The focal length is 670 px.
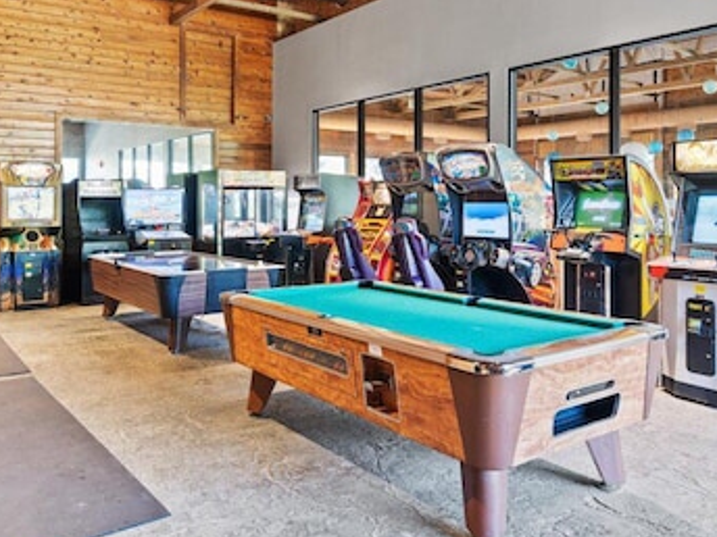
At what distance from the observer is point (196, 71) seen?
9.80 m

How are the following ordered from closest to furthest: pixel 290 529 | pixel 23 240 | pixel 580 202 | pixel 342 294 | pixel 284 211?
pixel 290 529, pixel 342 294, pixel 580 202, pixel 23 240, pixel 284 211

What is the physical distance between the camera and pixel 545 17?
6.58 metres

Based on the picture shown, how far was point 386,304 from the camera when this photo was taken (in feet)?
12.6

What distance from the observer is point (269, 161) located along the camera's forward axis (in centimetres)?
1072

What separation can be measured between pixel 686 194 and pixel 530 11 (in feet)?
9.13

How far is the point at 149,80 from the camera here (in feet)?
30.7

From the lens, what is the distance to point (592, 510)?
2911 mm

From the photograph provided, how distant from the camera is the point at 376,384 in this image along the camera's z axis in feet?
9.97

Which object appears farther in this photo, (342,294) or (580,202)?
(580,202)

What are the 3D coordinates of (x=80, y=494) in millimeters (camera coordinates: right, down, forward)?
(-1212, 973, 2953)

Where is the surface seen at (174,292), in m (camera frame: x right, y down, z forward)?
(-1.49, 0.18, 5.38)

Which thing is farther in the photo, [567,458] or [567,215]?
[567,215]

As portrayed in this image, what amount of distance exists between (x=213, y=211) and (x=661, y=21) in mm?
5779

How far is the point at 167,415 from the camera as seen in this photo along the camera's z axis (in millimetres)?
4018

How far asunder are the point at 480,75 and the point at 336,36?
110 inches

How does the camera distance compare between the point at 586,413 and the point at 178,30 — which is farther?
the point at 178,30

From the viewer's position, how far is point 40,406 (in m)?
4.16

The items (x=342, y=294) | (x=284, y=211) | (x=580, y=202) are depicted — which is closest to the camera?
(x=342, y=294)

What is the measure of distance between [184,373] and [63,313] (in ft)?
11.1

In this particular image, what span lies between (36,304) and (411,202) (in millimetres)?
4679

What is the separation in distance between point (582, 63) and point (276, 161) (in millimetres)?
5372

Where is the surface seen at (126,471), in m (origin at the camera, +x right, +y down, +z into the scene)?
(-1.10, 0.95, 3.20)
